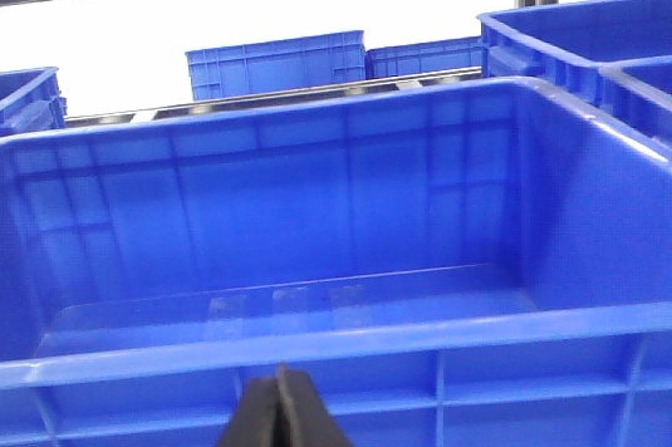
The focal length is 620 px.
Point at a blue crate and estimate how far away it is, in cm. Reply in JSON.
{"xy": [308, 62], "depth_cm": 151.4}
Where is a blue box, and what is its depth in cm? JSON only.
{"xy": [455, 53], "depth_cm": 185.5}
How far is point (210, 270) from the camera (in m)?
0.546
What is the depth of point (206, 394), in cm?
21.8
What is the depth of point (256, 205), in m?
0.517
